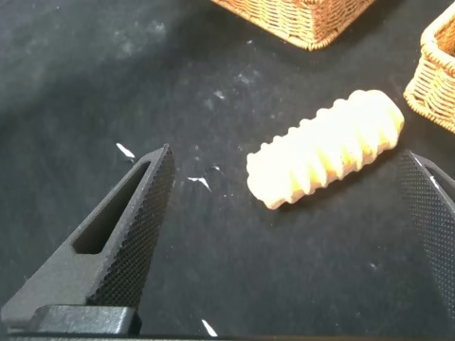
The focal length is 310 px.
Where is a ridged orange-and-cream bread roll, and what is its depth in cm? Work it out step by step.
Position in the image: (336, 141)
Endpoints: (250, 189), (397, 107)
Span in the image = sqrt((397 - 250)^2 + (189 - 107)^2) = 168 px
Actual span: about 14.5 cm
Distance = focal length * actual span / span in the image = 310 * 14.5 / 168 = 26.8 cm
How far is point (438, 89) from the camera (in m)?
0.259
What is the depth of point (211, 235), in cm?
27.5
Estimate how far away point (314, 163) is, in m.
0.253
